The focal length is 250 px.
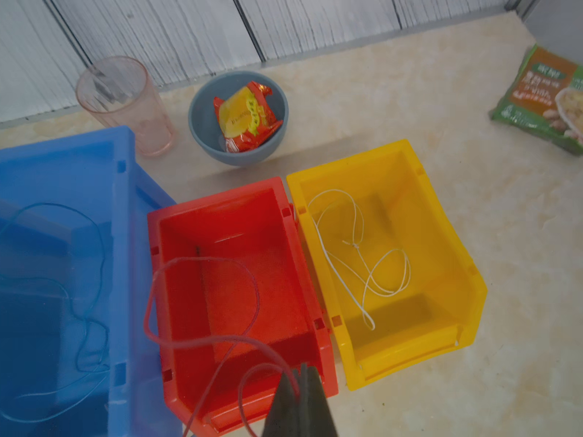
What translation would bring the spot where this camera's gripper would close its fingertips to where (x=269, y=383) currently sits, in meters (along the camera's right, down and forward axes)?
(-0.022, 0.076, 0.112)

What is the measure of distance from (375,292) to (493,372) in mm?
132

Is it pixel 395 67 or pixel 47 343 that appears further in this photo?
pixel 395 67

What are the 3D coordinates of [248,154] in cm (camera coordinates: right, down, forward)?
(-4.6, -6.4, 27.3)

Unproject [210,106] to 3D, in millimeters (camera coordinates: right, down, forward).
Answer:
(-102, -130, 321)

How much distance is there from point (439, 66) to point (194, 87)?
0.37 metres

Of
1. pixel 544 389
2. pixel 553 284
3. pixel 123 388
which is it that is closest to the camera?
pixel 123 388

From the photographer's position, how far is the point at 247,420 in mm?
191

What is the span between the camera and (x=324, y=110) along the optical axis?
35.0 cm

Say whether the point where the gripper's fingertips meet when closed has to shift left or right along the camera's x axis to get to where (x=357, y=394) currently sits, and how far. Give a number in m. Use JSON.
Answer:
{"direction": "right", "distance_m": 0.061}

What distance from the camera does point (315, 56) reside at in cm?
38.9

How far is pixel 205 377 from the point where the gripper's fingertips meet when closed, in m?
0.15

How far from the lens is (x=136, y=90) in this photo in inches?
11.96

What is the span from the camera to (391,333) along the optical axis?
240 millimetres

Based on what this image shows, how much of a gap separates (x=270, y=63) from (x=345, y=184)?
250 millimetres

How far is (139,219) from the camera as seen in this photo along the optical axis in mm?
193

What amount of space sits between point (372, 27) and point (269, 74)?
0.552ft

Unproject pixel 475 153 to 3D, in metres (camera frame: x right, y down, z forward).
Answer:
(0.239, -0.077, 0.313)

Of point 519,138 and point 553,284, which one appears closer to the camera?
point 553,284

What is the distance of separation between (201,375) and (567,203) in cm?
43.8

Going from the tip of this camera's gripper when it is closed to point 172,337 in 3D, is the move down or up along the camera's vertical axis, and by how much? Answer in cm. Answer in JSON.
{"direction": "down", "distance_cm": 2.5}

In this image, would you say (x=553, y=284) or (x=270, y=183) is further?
(x=553, y=284)

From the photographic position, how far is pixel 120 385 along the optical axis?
13.8cm

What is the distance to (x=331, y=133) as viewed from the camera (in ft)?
1.10

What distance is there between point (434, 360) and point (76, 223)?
39.0cm

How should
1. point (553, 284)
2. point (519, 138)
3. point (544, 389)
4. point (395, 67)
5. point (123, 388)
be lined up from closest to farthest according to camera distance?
point (123, 388), point (544, 389), point (553, 284), point (519, 138), point (395, 67)

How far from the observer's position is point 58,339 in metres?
0.24
